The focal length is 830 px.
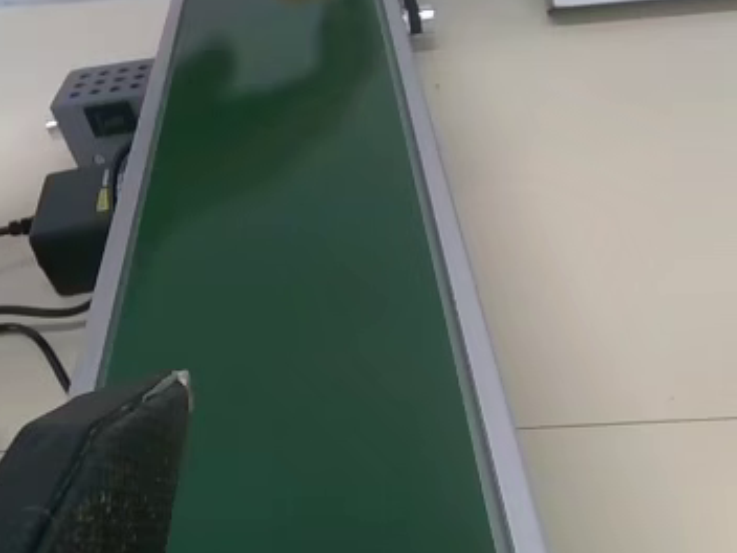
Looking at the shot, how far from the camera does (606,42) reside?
1.482 feet

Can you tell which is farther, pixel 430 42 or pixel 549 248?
pixel 430 42

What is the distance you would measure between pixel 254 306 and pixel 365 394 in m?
0.043

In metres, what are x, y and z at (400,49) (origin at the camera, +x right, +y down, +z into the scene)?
(0.012, -0.081, 0.302)

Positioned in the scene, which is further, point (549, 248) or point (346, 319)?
point (549, 248)

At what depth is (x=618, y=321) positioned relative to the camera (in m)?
0.279

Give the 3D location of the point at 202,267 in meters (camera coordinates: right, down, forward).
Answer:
(-0.043, -0.002, 0.219)

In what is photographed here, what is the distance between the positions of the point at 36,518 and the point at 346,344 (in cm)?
12.5

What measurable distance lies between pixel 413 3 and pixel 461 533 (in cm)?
36.6

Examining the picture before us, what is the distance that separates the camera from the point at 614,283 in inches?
11.55

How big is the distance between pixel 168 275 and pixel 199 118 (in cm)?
8.3

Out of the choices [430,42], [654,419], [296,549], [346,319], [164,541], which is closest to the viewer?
[164,541]

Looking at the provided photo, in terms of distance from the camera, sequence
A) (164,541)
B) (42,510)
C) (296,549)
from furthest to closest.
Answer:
(296,549) → (164,541) → (42,510)

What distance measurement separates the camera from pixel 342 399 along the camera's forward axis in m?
0.176

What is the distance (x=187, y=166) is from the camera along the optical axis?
0.261 meters

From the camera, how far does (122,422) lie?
0.082 metres

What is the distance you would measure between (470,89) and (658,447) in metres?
0.246

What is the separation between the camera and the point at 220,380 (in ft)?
0.610

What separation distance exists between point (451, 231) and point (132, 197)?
99 mm

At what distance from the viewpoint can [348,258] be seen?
0.699ft

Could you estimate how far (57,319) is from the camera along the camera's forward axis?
332 millimetres

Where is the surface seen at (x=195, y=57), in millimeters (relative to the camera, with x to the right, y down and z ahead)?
(-65, -83, 322)

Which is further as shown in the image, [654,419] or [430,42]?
[430,42]
